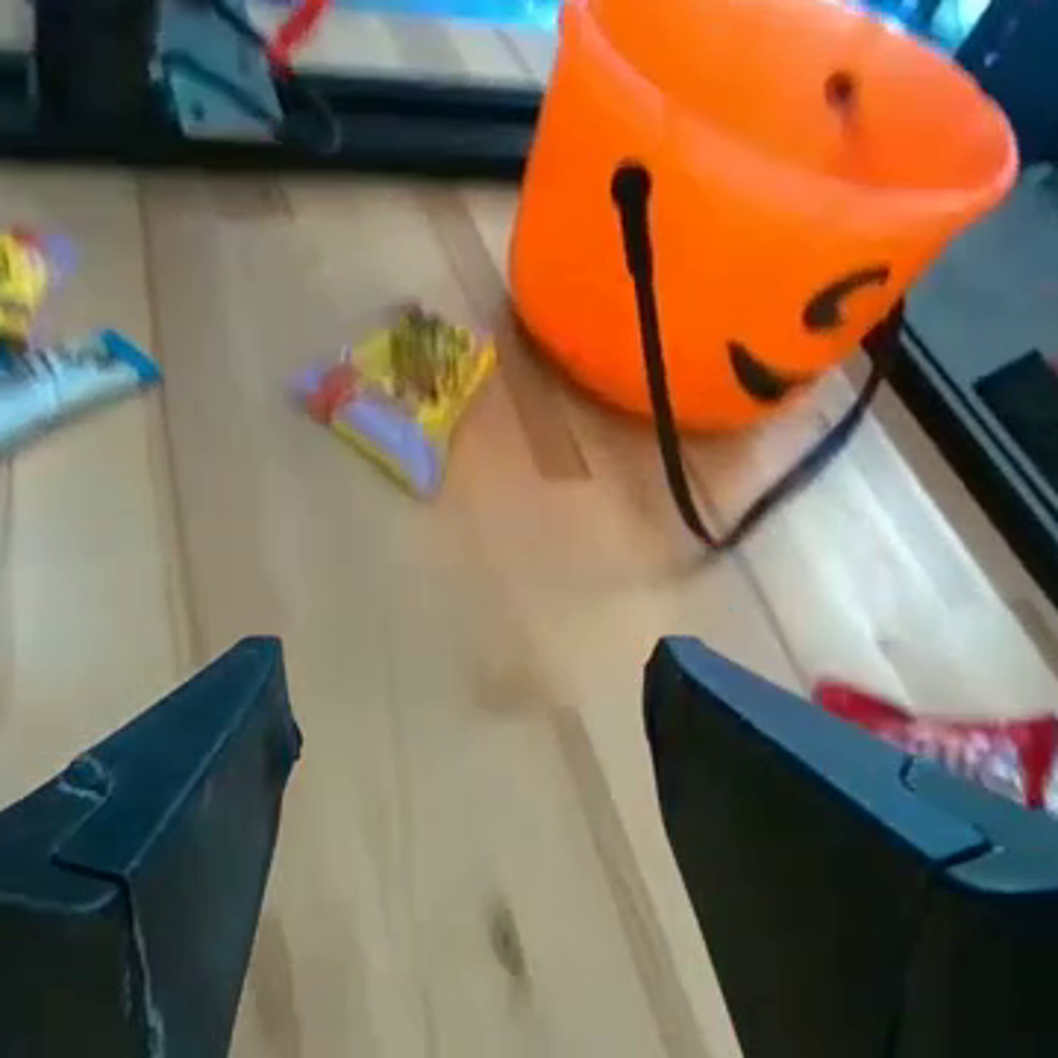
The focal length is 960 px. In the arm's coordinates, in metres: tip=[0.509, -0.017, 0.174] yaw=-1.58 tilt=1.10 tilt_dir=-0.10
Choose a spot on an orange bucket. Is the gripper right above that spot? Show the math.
Orange bucket: at (821, 142)
Where the gripper would land: (309, 1053)
Gap right in the image: about 0.194 m
Gap up in the image: about 0.351 m
Image right, in the arm's axes = (cos(yaw), sin(yaw)) = (cos(-1.58), sin(-1.58)) = (-0.009, -1.000)
Image up, in the arm's axes = (-sin(yaw), cos(yaw)) = (1.000, -0.009)
Move = gap right * image right + gap up * image up = 0.194 * (-0.009, -1.000) + 0.351 * (1.000, -0.009) = (0.349, -0.197) m
Target = tip + move = (0.509, -0.017) + (0.349, -0.197) = (0.858, -0.214) m
Length of the move = sqrt(0.349^2 + (-0.197)^2) = 0.401 m
Lined up (within 0.02 m)? 0.401 >= 0.02, so no
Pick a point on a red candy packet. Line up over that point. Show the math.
Red candy packet: at (997, 750)
Where the gripper would land: (309, 1053)
Gap right in the image: about 0.212 m
Gap up in the image: about 0.090 m
Image right, in the arm's axes = (cos(yaw), sin(yaw)) = (cos(-1.58), sin(-1.58)) = (-0.009, -1.000)
Image up, in the arm's axes = (-sin(yaw), cos(yaw)) = (1.000, -0.009)
Move = gap right * image right + gap up * image up = 0.212 * (-0.009, -1.000) + 0.090 * (1.000, -0.009) = (0.088, -0.213) m
Target = tip + move = (0.509, -0.017) + (0.088, -0.213) = (0.597, -0.230) m
Length of the move = sqrt(0.088^2 + (-0.213)^2) = 0.230 m
Lined up to begin with (within 0.02 m)? 0.230 >= 0.02, so no
